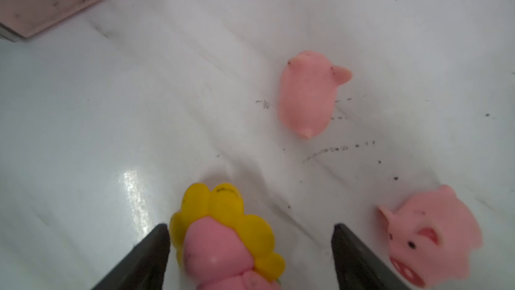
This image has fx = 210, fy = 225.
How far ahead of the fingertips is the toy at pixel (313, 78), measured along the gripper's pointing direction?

4 cm

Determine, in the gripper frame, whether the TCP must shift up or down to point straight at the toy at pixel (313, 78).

Up

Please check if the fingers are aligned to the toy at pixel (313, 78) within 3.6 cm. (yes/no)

No

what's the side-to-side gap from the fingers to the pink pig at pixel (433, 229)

Right: 9 cm

